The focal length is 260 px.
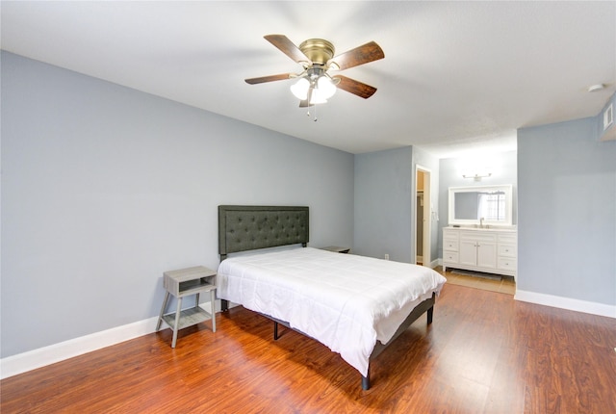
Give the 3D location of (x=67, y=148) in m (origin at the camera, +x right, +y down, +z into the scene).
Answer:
(-2.03, -0.49, 2.18)

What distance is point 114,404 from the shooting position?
5.56ft

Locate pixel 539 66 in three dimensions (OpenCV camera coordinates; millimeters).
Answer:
(1803, -1091, 2016)

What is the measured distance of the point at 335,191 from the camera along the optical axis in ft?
16.3

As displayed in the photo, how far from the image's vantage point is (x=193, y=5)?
4.76 feet

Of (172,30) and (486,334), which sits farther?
(486,334)

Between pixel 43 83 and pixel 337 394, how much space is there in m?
3.28

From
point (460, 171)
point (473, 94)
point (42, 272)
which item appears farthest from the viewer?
point (460, 171)

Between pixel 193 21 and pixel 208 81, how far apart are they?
0.80 m

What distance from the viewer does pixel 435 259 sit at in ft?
18.7

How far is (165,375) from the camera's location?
6.53ft

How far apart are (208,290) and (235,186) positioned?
53.1 inches

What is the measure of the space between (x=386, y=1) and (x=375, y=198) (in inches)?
154

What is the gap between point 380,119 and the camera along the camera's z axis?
330cm

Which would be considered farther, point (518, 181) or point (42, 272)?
point (518, 181)

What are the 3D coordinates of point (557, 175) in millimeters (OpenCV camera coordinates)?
(3284, -411, 3402)

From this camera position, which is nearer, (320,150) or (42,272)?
(42,272)

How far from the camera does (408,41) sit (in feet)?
5.73

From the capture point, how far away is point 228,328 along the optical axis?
9.09ft

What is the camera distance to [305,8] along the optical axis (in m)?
1.46

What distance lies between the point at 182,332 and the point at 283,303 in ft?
3.94

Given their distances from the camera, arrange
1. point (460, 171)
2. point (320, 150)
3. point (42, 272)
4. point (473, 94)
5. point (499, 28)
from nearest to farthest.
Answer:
point (499, 28) < point (42, 272) < point (473, 94) < point (320, 150) < point (460, 171)

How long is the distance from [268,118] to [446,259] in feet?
14.7
